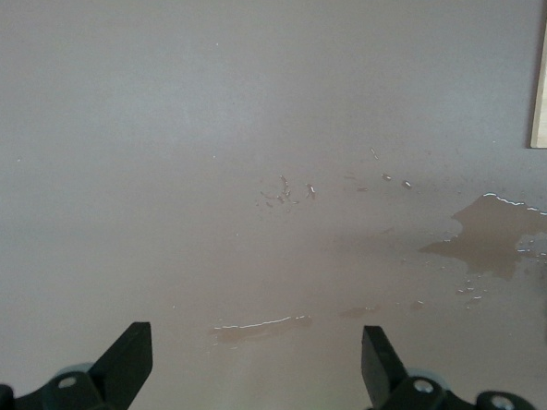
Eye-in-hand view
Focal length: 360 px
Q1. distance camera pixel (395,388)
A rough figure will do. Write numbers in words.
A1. eleven centimetres

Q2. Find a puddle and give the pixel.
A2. (494,238)

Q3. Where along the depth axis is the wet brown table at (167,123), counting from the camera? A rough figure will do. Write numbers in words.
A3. fifty-nine centimetres

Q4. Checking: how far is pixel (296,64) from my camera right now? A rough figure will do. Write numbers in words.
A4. fifty-six centimetres

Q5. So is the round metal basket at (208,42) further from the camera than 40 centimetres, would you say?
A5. no round metal basket in this image

